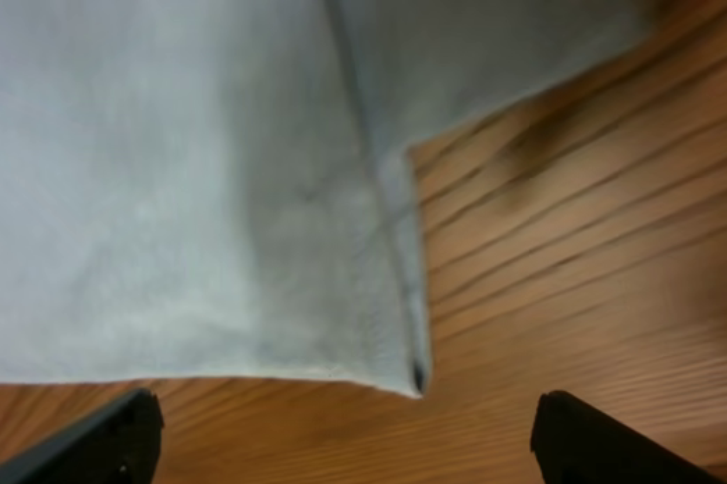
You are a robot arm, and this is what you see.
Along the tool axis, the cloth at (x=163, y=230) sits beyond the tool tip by 59 mm.
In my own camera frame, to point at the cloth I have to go up.
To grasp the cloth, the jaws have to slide left.
